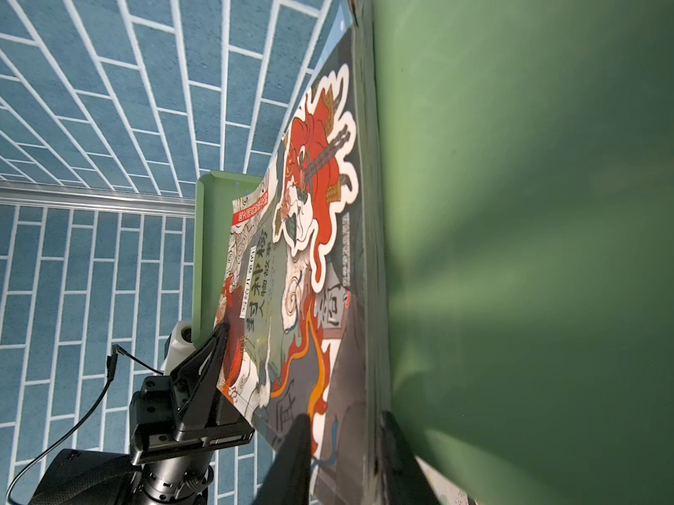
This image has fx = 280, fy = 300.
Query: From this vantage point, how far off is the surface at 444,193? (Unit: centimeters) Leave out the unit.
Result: 8.4
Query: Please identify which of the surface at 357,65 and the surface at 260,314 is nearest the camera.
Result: surface at 357,65
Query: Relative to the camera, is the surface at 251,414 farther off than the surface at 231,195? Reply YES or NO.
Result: NO
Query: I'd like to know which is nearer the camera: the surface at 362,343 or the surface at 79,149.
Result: surface at 362,343
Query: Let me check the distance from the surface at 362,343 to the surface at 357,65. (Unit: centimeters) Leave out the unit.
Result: 10.5
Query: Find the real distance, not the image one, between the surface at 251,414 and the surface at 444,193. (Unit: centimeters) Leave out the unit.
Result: 16.7
